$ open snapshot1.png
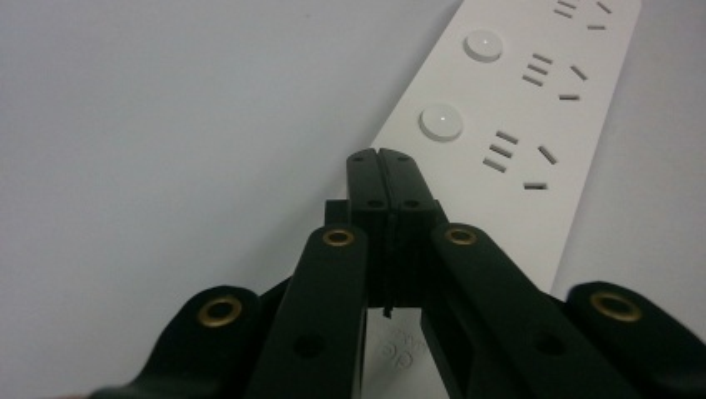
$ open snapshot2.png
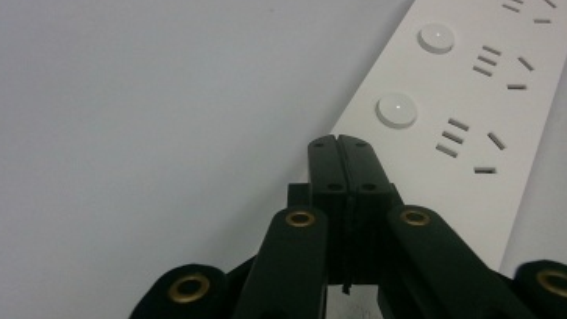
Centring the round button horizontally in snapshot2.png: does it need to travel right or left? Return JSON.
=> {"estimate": "left"}
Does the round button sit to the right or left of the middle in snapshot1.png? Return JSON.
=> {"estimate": "right"}
